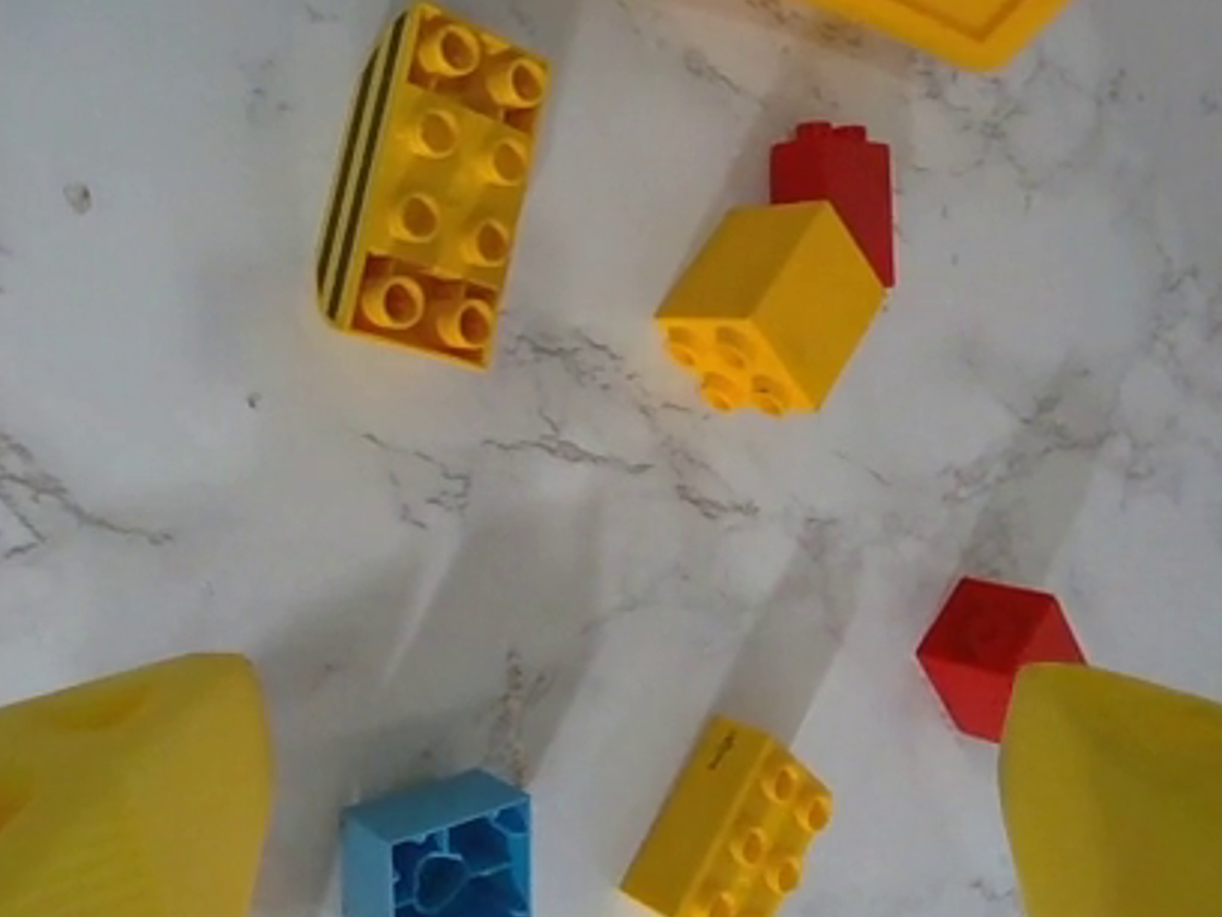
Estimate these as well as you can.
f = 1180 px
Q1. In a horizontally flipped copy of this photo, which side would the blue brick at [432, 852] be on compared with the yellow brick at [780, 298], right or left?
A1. right

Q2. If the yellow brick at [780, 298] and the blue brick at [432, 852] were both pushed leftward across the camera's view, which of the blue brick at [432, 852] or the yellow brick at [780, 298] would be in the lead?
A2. the blue brick

